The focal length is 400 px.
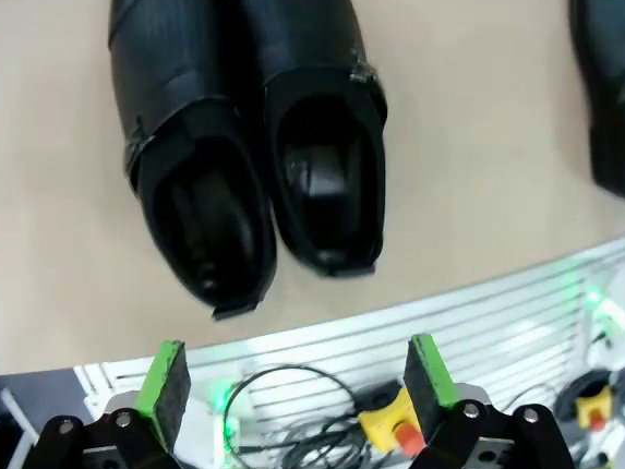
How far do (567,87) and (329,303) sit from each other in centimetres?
31.8

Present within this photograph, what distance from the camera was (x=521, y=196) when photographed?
13.55 inches

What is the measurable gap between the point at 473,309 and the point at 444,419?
49.5 centimetres

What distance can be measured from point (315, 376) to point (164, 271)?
0.309m

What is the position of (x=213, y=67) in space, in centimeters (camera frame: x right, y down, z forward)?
(-5.2, -8.9, 19.4)

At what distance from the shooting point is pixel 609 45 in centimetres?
27.1

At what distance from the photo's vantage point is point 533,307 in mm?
567

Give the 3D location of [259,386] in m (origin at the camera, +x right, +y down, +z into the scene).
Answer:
(-0.073, 0.211, 0.518)

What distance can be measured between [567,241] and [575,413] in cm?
56.9

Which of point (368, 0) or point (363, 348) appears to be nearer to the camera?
point (368, 0)

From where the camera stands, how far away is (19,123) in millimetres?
245

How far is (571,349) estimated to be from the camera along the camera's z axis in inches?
24.42

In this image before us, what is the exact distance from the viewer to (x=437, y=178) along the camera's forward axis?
1.058 ft

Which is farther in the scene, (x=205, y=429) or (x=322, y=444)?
(x=322, y=444)

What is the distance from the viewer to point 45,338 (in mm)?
301

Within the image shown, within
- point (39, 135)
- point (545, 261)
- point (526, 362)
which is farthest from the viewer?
point (526, 362)

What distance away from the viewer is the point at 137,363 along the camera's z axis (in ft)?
1.574

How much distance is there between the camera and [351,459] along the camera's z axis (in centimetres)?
56.1

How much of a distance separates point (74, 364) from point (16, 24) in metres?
0.308

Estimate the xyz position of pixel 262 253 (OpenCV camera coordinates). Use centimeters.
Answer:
(-2.7, 1.0, 21.2)

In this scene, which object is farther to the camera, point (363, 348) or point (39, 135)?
point (363, 348)

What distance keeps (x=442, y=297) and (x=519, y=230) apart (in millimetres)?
196

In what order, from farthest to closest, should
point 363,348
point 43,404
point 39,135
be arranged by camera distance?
point 43,404 → point 363,348 → point 39,135
